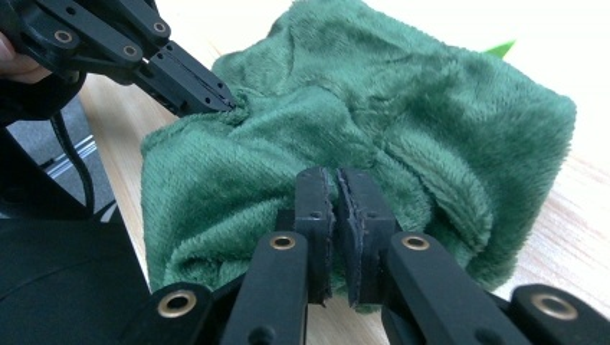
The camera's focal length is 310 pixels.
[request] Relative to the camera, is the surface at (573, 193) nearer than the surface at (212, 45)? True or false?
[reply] True
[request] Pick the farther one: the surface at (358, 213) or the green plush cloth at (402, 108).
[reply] The green plush cloth at (402, 108)
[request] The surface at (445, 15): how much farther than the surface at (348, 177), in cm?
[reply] 11.7 centimeters
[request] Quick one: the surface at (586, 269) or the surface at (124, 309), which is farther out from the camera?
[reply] The surface at (124, 309)
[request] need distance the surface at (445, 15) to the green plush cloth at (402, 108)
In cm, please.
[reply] 13.4 centimeters
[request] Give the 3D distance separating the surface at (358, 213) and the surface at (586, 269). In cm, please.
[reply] 11.0 centimeters
